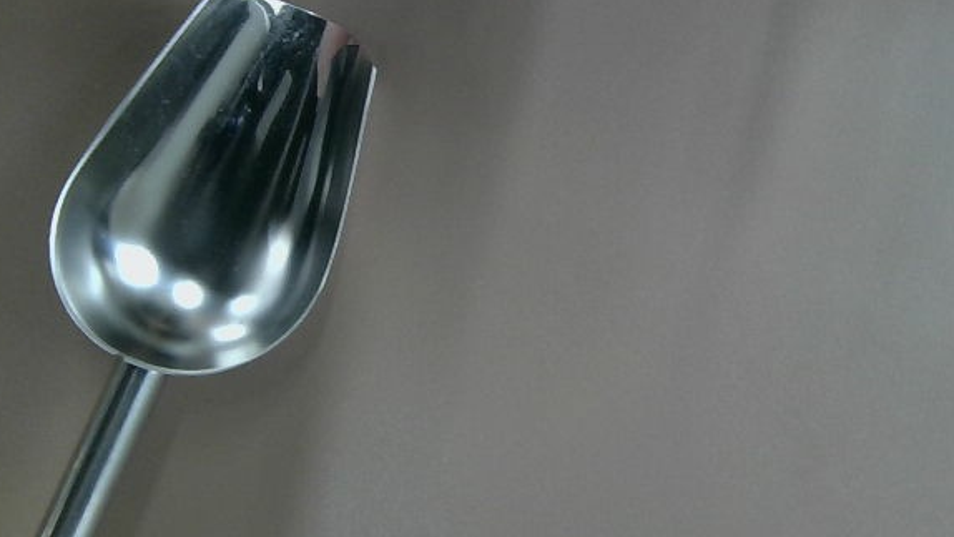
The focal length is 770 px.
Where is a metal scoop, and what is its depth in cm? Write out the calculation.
Position in the image: (198, 221)
Edge pixels: (51, 231), (241, 363)
Size in the image = sqrt((241 - 51)^2 + (363 - 231)^2) = 231 px
True size ≈ 8.1 cm
Distance from the camera = focal length * true size / size in the image = 770 * 8.1 / 231 = 27.0 cm
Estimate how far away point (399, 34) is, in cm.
31.3
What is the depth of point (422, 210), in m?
0.318
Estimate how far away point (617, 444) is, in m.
0.327
